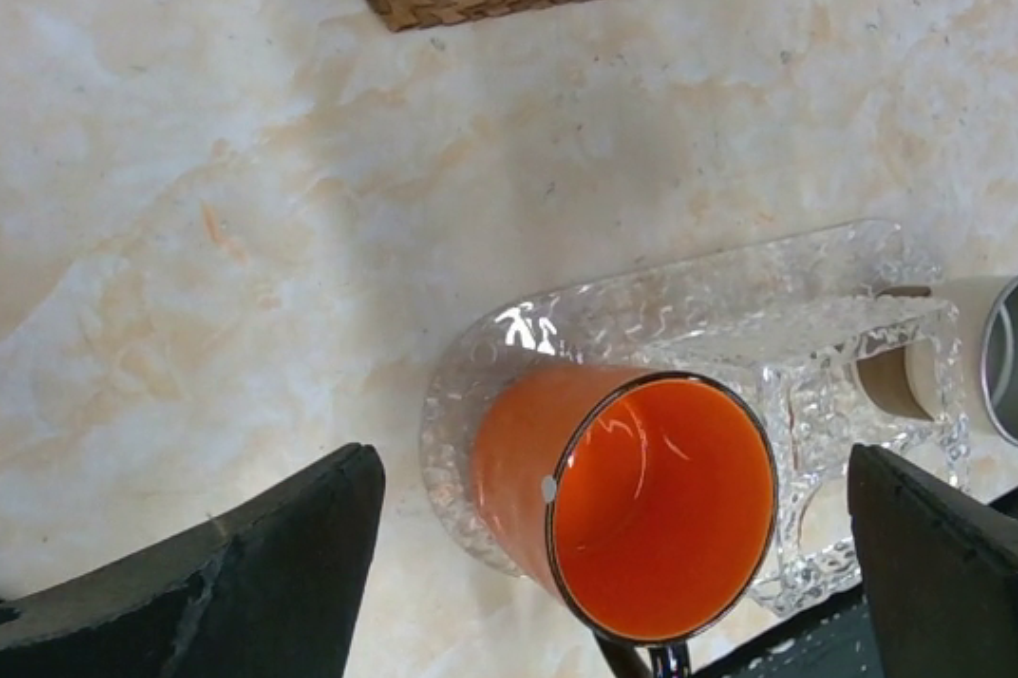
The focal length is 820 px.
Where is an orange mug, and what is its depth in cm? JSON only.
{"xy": [623, 466], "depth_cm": 34.4}
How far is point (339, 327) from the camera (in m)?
0.30
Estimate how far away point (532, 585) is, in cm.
34.3
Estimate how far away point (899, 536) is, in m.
0.12
